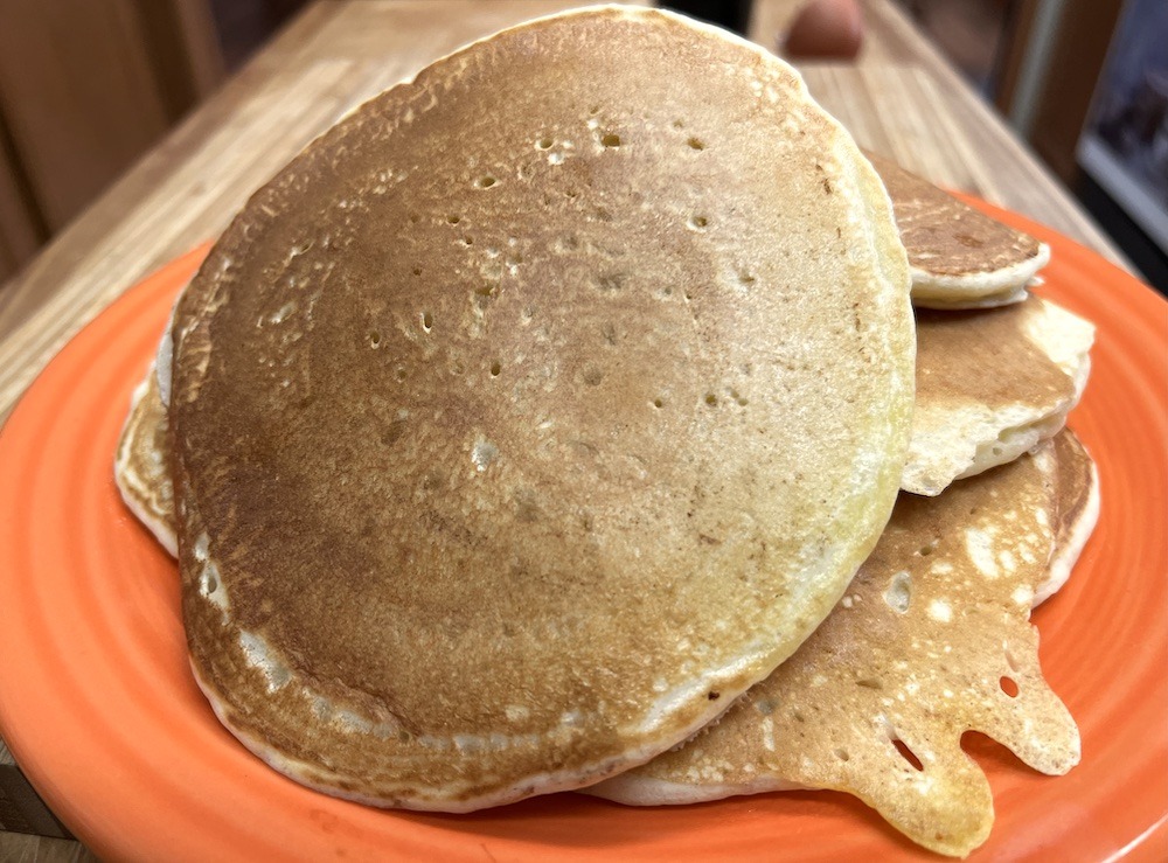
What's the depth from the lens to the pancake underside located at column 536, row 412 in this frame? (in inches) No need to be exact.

Somewhere near 8 inches.

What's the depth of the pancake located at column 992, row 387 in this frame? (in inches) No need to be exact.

Somewhere near 9 inches.

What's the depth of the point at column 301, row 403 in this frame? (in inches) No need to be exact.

Somewhere near 8 inches.

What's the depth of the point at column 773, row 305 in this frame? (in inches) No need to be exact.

Somewhere near 8 inches.

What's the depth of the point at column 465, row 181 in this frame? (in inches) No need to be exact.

Somewhere near 8 inches.

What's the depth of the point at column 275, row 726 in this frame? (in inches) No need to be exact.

Somewhere near 8 inches.

